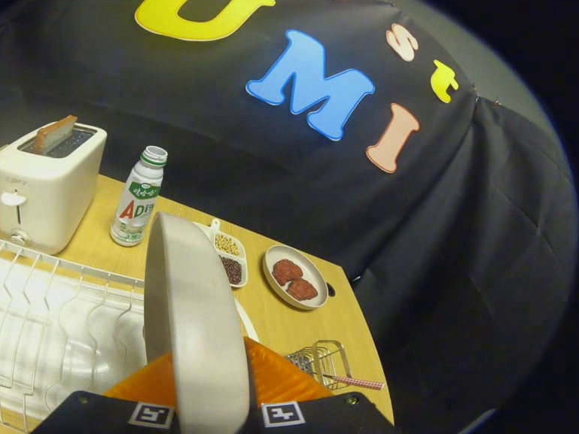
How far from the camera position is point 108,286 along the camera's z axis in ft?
0.848

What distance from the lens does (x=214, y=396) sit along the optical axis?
56 mm

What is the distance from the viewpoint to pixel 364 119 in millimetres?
773

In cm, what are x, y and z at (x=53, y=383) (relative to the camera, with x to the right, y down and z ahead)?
(-22.7, 19.5, 10.0)

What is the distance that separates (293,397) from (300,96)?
759 millimetres

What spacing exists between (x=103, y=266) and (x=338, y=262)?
38.08 inches

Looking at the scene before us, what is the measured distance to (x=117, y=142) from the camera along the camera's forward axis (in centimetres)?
50.8

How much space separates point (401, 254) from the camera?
104.8cm

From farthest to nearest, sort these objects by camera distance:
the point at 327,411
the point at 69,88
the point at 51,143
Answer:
the point at 69,88, the point at 51,143, the point at 327,411

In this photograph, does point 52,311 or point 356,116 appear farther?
point 356,116

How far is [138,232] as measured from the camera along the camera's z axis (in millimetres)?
346

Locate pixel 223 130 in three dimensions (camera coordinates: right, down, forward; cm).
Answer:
(-16.3, -27.7, 62.3)

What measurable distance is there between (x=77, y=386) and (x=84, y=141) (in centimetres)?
40.4

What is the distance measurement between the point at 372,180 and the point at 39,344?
104.0 cm

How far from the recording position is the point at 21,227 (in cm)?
17.4

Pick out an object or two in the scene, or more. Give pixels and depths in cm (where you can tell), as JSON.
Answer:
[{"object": "pink checked handle", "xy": [355, 381]}, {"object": "grey-white plate", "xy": [193, 326], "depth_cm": 7.1}, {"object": "wooden table", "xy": [291, 326], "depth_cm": 44.2}, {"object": "white toaster", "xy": [47, 186], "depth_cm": 17.7}, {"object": "small wire basket", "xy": [320, 361]}, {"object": "plastic bottle", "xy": [138, 198], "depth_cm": 30.8}]

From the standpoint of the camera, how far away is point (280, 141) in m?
0.711

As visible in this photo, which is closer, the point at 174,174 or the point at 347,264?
the point at 174,174
